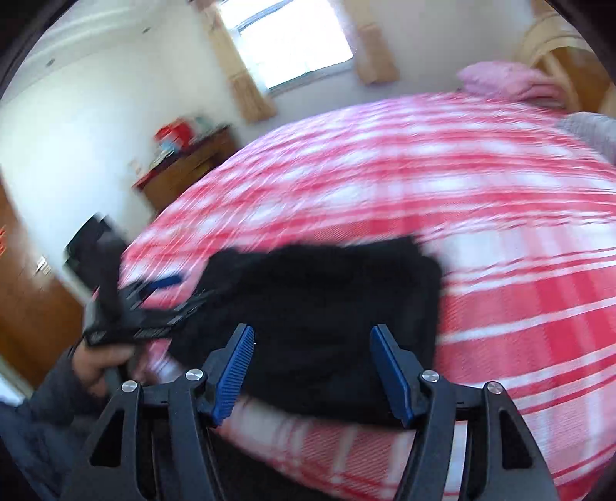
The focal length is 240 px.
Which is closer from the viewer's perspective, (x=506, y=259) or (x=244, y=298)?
(x=506, y=259)

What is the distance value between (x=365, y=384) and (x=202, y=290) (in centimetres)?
24.1

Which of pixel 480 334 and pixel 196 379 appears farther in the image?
pixel 480 334

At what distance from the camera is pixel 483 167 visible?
0.911 ft

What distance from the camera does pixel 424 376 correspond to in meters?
0.070

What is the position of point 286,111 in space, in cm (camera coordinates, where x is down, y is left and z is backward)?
(-162.4, 24.4, -210.2)

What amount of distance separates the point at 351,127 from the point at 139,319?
0.827 meters

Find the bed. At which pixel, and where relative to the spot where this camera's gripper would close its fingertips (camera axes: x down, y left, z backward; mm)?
[500,309], offset (-7, -130, 7)

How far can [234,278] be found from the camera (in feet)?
0.847

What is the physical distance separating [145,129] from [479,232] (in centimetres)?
301.9

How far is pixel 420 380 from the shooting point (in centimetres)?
6.9

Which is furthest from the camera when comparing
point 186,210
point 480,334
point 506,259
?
point 186,210

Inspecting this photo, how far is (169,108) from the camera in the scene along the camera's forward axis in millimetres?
2074

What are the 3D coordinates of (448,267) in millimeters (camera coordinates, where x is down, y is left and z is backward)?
(1, -114, -171)

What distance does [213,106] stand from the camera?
219.4 cm

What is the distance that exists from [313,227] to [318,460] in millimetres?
267

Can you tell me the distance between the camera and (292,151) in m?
0.713

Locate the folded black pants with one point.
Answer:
(324, 309)

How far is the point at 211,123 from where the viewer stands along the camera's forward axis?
236.7 centimetres
